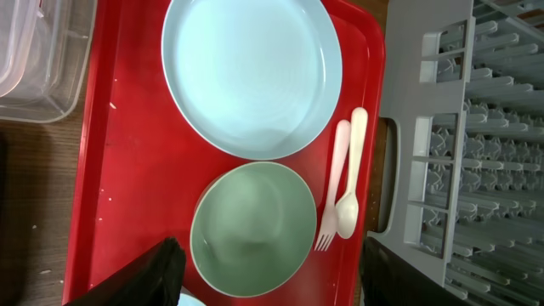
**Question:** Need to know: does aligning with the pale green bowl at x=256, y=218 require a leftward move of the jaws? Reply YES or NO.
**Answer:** YES

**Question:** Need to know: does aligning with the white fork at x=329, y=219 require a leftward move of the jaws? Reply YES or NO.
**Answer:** NO

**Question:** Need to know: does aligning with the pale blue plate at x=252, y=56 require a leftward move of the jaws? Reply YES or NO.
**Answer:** YES

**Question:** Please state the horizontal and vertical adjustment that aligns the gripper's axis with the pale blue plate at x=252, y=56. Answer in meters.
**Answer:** 0.020 m to the left, 0.039 m up

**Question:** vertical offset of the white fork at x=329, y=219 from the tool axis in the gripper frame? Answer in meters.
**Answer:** 0.138 m down

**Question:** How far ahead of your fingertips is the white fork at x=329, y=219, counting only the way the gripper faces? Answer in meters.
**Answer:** about 0.184 m

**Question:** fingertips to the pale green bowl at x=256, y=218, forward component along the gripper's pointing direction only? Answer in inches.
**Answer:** about 6.1 in

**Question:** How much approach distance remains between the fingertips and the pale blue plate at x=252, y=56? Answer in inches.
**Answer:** about 8.5 in

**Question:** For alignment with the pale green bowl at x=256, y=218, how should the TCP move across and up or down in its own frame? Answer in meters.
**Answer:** 0.016 m to the left, 0.111 m down

